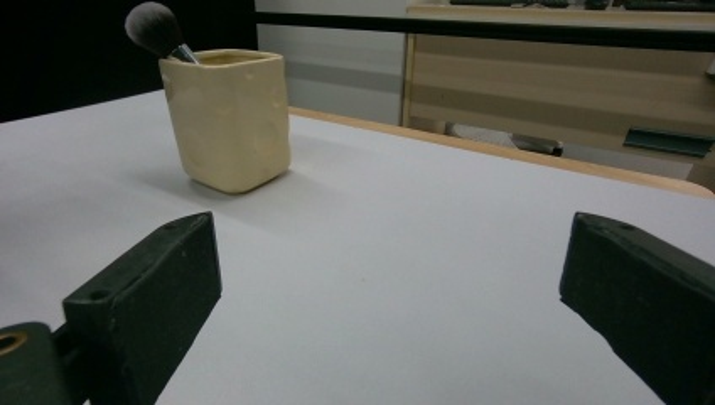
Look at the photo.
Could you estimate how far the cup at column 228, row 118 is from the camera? 28.3 centimetres
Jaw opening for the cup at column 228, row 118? 9.7 centimetres
